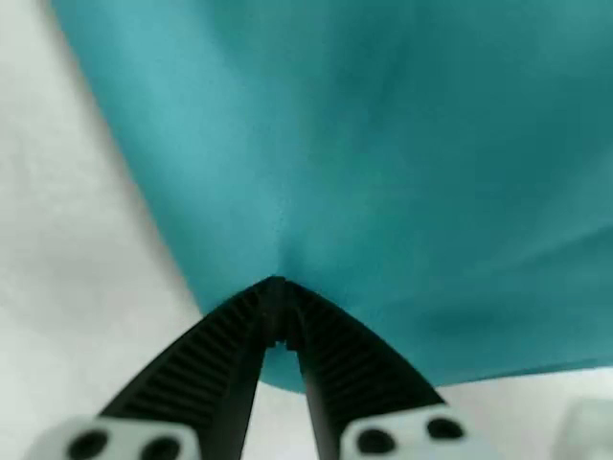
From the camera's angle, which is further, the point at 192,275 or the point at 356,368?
the point at 192,275

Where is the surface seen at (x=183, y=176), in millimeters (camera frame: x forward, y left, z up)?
(125, 36, 15)

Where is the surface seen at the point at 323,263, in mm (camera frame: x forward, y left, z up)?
(134, -5, -10)

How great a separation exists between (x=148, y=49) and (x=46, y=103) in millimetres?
34

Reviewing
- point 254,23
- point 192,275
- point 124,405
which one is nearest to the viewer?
point 124,405

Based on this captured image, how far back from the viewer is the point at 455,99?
0.392 feet

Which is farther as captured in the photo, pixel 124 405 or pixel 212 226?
pixel 212 226

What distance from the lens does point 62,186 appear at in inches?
5.02

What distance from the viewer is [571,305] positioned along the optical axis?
13.7cm

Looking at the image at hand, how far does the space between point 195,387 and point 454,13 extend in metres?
0.109

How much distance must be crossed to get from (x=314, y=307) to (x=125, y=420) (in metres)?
0.053

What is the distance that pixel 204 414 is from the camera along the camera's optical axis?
0.269ft

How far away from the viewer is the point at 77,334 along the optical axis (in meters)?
0.143

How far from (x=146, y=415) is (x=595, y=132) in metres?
0.132

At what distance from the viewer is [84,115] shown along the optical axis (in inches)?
4.77

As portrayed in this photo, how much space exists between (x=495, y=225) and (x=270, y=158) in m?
0.070

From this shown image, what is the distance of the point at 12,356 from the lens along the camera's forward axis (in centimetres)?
14.6

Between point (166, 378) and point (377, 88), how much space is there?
89 mm

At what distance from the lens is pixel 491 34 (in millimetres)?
114

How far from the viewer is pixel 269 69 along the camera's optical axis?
0.117 meters

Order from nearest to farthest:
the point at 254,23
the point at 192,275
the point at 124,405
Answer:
the point at 124,405 < the point at 254,23 < the point at 192,275

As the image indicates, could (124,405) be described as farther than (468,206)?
No

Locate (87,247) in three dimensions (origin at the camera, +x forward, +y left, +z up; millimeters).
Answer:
(134, 67, -5)
